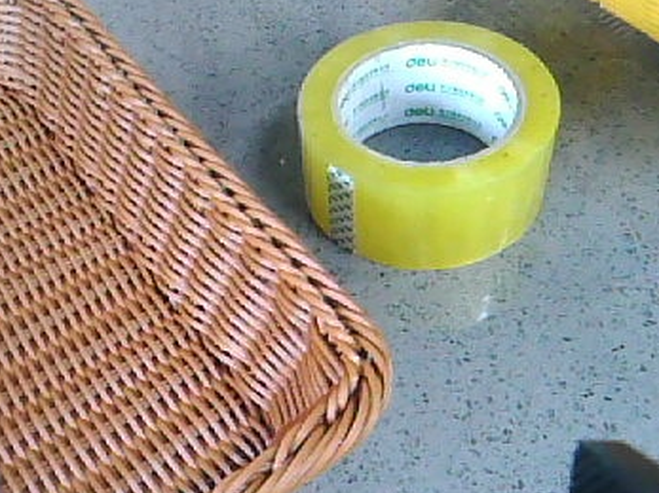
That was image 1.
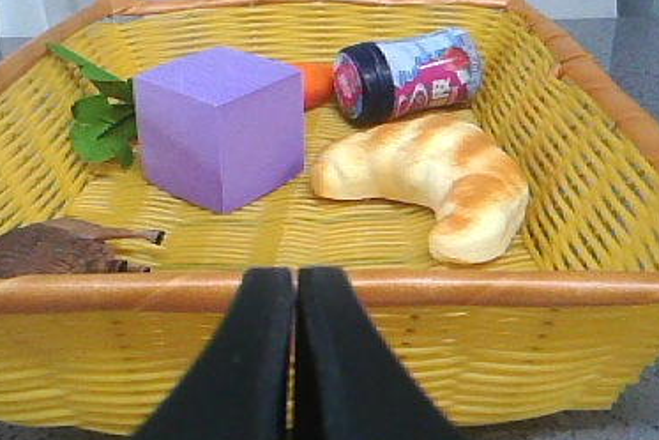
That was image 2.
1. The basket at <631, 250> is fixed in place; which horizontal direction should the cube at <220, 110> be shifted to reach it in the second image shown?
Right.
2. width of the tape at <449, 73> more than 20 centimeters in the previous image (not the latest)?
No.
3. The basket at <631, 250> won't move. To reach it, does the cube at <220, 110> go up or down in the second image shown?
Down.
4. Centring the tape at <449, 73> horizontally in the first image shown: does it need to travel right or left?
Left.
